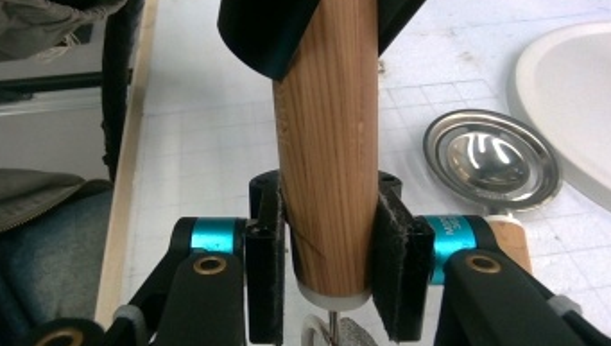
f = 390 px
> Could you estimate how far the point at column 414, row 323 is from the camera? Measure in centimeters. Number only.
7.9
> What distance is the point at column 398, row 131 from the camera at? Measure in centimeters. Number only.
25.1
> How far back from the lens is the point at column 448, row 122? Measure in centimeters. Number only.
23.5
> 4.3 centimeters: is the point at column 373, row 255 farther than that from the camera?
Yep.
